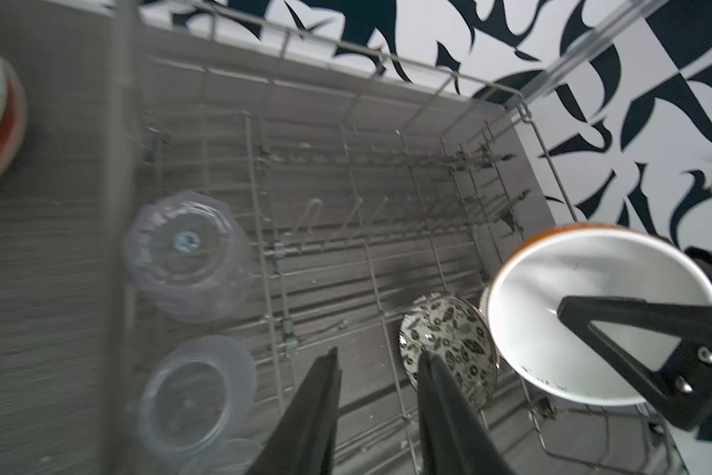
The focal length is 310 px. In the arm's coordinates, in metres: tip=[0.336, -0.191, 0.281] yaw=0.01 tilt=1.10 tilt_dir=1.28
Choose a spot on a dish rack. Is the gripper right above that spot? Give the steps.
Dish rack: at (372, 177)
Spot straight below the gripper: (234, 394)
Gap right in the image: about 0.143 m
Gap up in the image: about 0.275 m
Image right, in the arm's axes = (cos(yaw), sin(yaw)) = (cos(0.01), sin(0.01)) = (1.000, 0.010)
Image up, in the arm's axes = (-sin(yaw), cos(yaw)) = (-0.010, 1.000)
Move = gap right * image right + gap up * image up = 0.143 * (1.000, 0.010) + 0.275 * (-0.010, 1.000) = (0.140, 0.276) m
Target = tip + move = (0.336, -0.191) + (0.140, 0.276) = (0.476, 0.085) m
Distance to move = sqrt(0.140^2 + 0.276^2) = 0.309 m
Lined up (within 0.02 m)? 0.309 >= 0.02, so no
